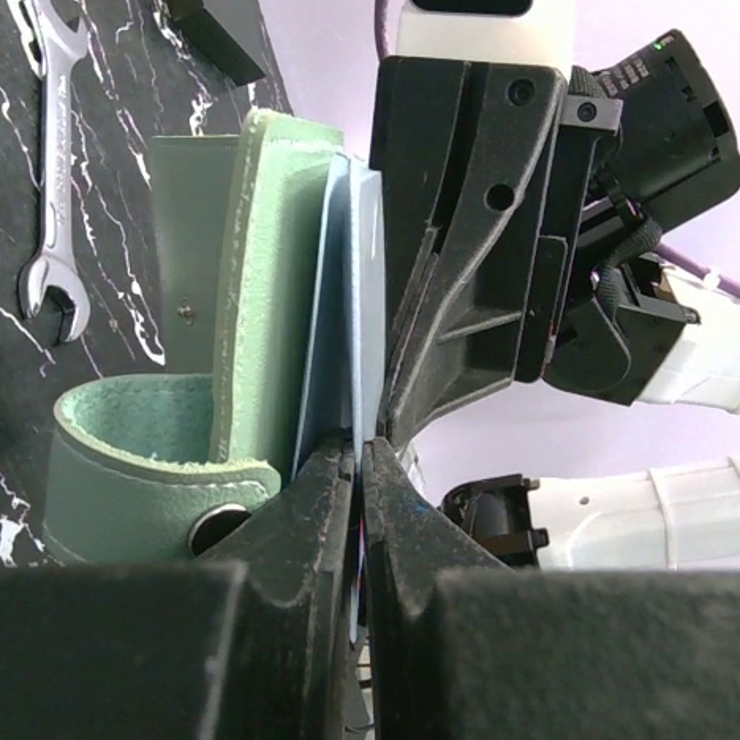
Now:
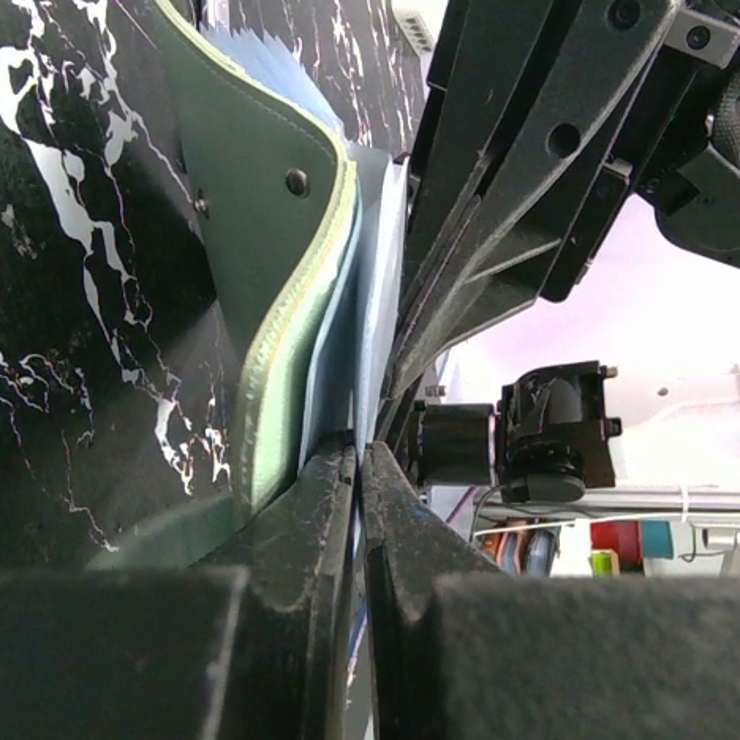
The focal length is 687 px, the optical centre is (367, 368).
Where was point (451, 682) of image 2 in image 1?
on the gripper
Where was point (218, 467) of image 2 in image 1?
hidden
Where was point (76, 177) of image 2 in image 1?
out of view
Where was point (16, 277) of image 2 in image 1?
out of view
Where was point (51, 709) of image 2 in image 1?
on the gripper
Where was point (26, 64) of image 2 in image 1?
out of view
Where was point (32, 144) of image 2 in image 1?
out of view
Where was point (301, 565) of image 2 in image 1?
on the gripper
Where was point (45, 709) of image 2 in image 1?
on the gripper
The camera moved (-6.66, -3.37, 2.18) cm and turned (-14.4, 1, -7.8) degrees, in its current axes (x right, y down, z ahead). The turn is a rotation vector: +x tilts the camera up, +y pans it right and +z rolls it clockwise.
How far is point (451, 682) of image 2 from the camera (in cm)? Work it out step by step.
In image 1: it moves with the camera, so can't triangulate
Estimated depth ≈ 3.2 cm
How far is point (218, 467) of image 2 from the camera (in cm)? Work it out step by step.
In image 1: hidden, so can't triangulate
Estimated depth ≈ 24.9 cm
